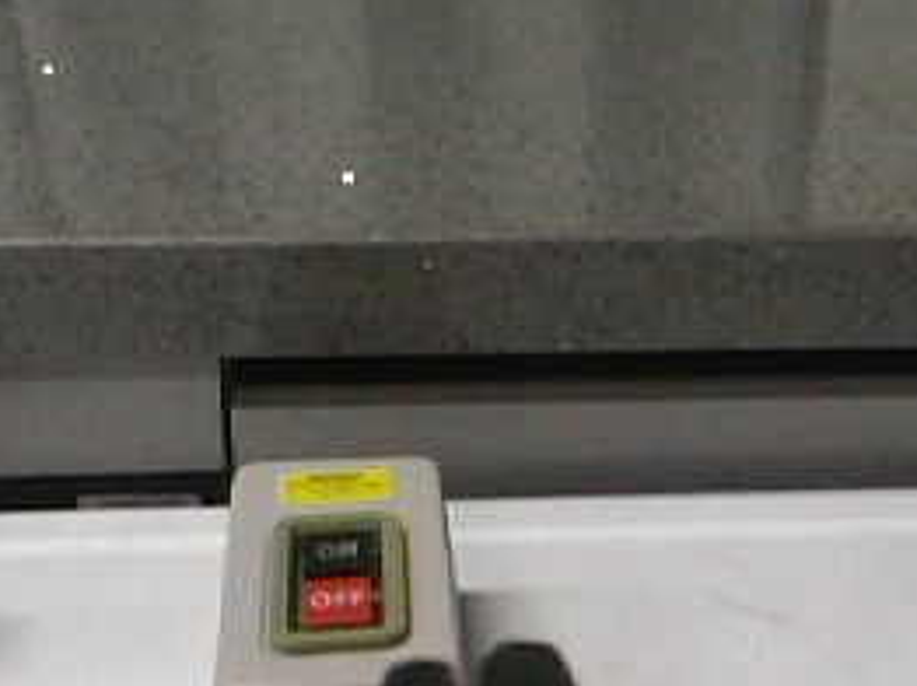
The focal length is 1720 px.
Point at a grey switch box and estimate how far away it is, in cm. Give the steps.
Location: (341, 561)
Endpoints: (218, 654), (456, 654)
Apparent size = 456 - 218 = 238 px
Physical size ≈ 5.6 cm
Distance from the camera = focal length · physical size / apparent size = 1720 · 5.6 / 238 = 40.5 cm
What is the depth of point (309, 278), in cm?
50.9
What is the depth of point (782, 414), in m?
0.56
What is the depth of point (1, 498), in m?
0.55
